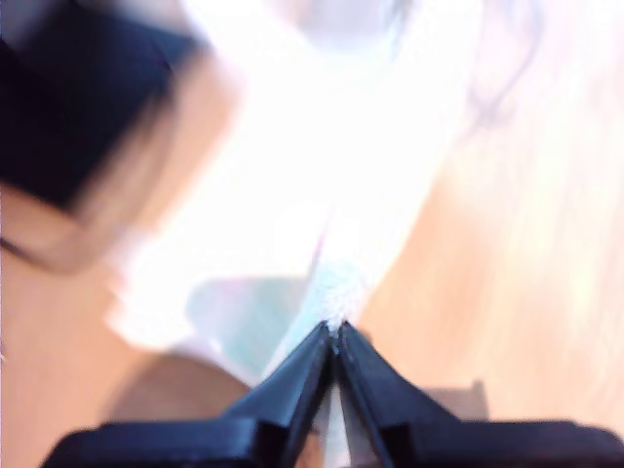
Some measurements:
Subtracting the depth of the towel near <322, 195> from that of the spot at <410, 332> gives -37 mm.
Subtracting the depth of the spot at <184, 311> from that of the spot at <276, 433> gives -198 mm.
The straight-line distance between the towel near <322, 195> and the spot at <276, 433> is 220 mm.
